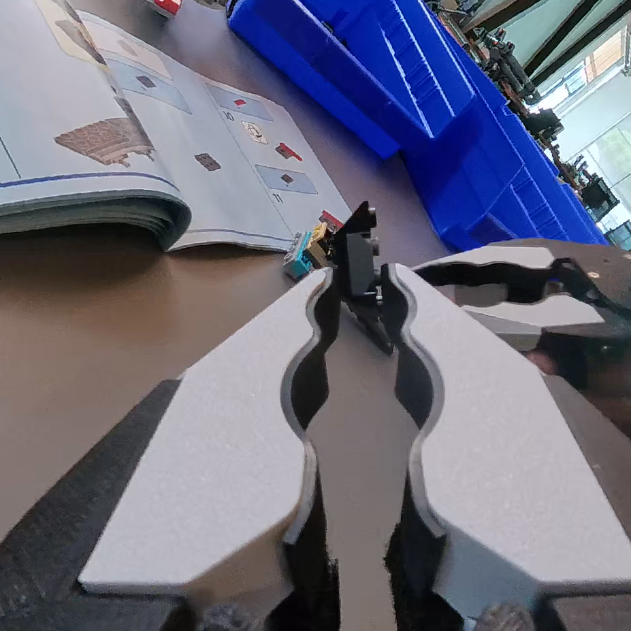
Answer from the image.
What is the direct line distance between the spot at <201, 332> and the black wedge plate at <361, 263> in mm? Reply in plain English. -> As the crow flies, the spot at <201, 332> to the black wedge plate at <361, 263> is 96mm.
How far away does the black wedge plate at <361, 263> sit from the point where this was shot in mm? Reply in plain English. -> By my estimate, the black wedge plate at <361, 263> is 142mm from the camera.
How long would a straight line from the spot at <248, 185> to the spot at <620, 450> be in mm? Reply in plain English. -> The direct distance between the spot at <248, 185> and the spot at <620, 450> works out to 260mm.
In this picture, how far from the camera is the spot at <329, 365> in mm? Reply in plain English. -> The distance from the camera to the spot at <329, 365> is 269mm.
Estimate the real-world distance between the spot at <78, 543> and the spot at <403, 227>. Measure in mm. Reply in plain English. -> The spot at <78, 543> and the spot at <403, 227> sit about 425mm from each other.
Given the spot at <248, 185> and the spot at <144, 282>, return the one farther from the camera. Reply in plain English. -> Looking at the spot at <248, 185> and the spot at <144, 282>, the one further back is the spot at <248, 185>.
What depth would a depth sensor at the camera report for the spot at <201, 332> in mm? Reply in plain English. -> Looking through the camera, the spot at <201, 332> is about 218mm away.
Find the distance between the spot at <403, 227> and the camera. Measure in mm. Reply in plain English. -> The camera is separated from the spot at <403, 227> by 469mm.
